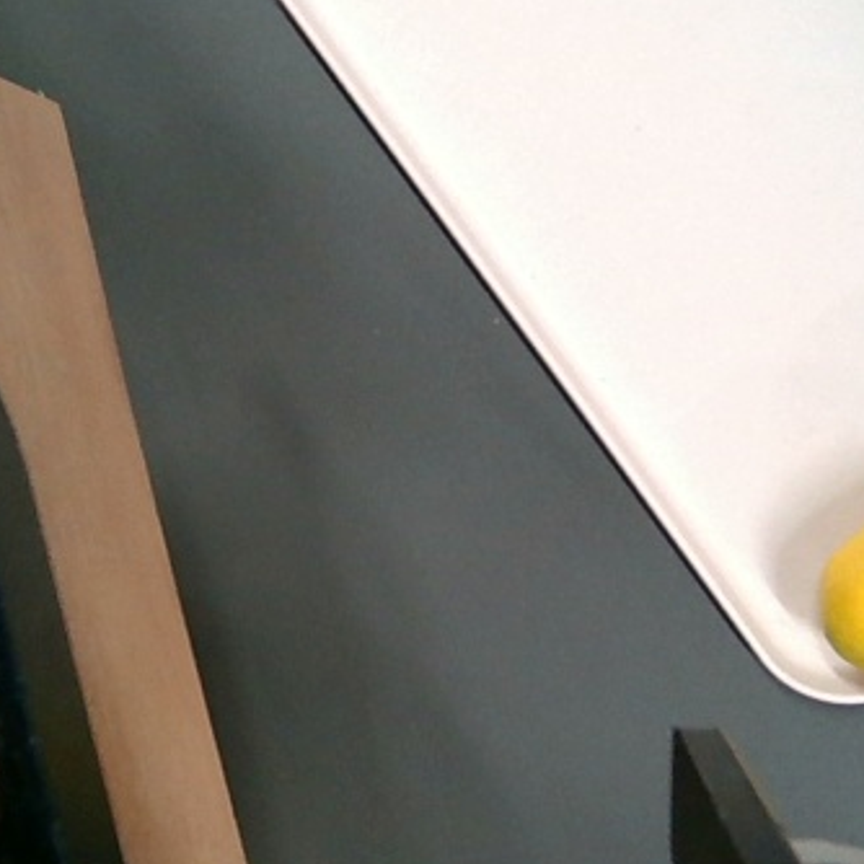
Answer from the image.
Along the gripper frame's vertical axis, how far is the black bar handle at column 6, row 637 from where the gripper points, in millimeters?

32 millimeters up

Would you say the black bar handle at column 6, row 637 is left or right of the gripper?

left

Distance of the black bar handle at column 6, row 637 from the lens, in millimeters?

113 millimeters

